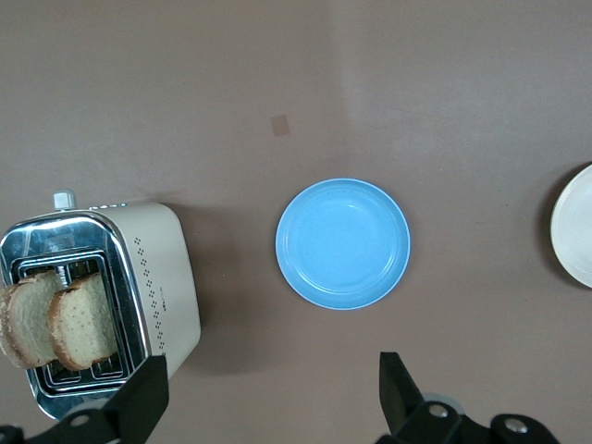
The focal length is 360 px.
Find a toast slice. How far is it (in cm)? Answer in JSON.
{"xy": [25, 342], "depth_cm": 37.9}
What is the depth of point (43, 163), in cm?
57.4
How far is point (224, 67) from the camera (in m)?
0.537
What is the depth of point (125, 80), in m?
0.549
